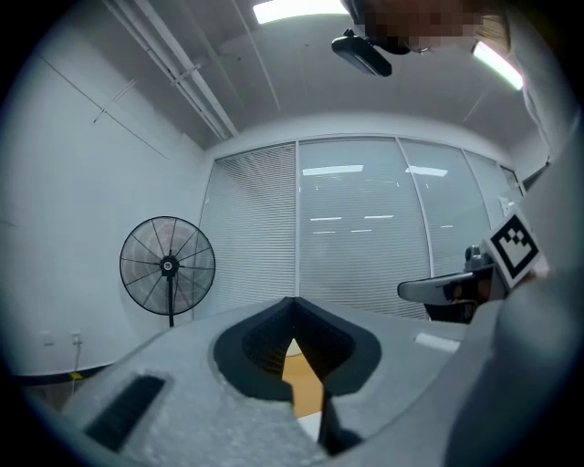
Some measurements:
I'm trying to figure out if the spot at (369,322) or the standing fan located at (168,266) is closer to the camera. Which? The spot at (369,322) is nearer the lens.
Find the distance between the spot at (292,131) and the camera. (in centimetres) That's 141.3 cm.
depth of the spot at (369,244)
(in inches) Somewhere near 38.4 in.
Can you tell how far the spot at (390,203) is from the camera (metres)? Depth: 1.010 m.
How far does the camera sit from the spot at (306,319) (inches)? I'd estimate 3.5 in.
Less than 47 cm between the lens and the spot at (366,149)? No.
